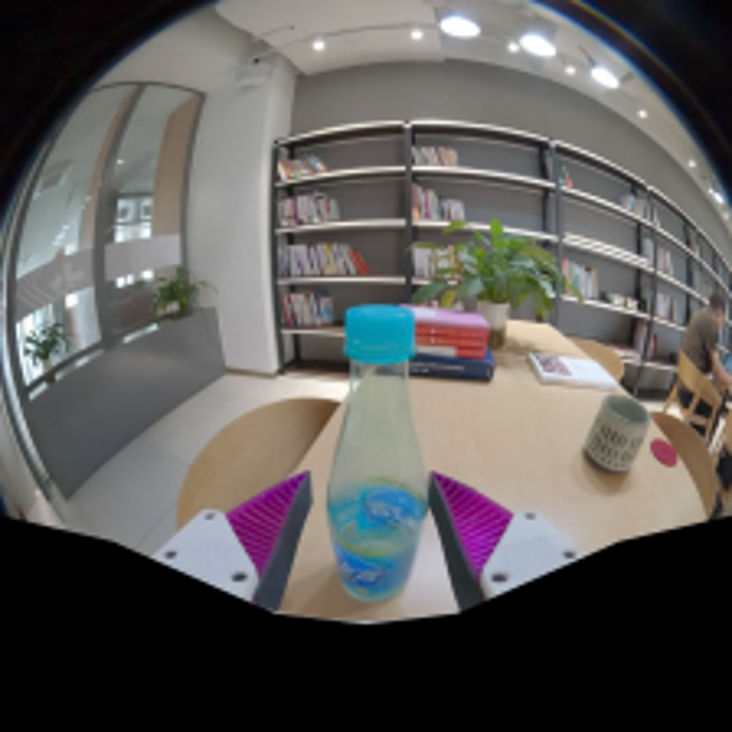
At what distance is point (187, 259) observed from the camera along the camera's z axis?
2.191 metres

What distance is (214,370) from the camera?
2361 mm

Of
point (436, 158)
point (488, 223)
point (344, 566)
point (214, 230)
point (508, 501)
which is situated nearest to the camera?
point (344, 566)

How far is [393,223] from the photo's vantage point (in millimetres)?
1787

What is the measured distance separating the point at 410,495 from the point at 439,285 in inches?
26.38

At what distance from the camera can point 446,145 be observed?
166.4 cm

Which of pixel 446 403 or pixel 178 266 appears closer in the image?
pixel 446 403

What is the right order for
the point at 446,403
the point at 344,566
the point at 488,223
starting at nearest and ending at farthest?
the point at 344,566
the point at 446,403
the point at 488,223

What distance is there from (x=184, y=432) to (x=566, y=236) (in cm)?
295.1

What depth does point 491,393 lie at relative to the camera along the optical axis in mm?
522

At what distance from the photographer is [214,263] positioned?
2138 mm

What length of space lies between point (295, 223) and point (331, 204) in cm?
32.6

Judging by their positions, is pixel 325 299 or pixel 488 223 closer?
pixel 488 223

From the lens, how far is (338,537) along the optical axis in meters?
0.150

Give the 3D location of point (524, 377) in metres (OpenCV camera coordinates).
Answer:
(0.362, 0.028, 0.587)

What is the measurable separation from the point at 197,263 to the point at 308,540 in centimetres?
269.7

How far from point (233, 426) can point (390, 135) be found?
2.321 metres

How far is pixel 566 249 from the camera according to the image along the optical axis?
5.585ft

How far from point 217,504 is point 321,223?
203.3cm

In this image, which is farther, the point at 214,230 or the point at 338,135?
the point at 214,230

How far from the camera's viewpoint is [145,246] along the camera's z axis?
1700mm

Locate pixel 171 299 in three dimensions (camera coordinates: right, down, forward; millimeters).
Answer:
(-1673, -565, 1970)

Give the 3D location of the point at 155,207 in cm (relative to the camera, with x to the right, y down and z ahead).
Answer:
(-194.2, -144.3, 172.1)
